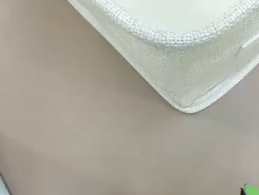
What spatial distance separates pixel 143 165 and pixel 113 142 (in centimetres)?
3.3

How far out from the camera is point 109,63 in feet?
0.876

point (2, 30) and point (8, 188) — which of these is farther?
point (2, 30)

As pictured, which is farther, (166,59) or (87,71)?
(87,71)

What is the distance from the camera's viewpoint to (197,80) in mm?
175

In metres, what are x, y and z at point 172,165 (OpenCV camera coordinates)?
(0.036, 0.056, 0.240)

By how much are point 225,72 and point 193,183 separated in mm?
95

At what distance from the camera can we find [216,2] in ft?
0.818

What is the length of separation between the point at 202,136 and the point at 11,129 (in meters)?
0.182

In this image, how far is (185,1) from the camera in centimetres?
25.6

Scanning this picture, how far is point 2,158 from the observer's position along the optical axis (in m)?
0.276

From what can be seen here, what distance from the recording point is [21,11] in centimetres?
30.0

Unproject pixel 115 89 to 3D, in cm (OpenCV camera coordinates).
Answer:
(-1.2, -0.7, 26.1)

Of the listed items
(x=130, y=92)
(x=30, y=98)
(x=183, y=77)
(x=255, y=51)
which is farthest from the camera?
(x=30, y=98)

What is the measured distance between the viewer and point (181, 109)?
24.1 centimetres

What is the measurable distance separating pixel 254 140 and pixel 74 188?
162 millimetres

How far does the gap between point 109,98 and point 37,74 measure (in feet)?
0.257

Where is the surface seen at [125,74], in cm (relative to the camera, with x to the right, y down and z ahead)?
(-0.4, -2.0, 26.2)

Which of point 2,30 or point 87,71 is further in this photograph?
point 2,30

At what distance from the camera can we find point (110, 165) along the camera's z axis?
25.1 centimetres

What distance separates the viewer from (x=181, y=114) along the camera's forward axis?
24.5 cm

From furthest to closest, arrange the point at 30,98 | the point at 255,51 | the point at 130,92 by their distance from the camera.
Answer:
the point at 30,98 > the point at 130,92 > the point at 255,51
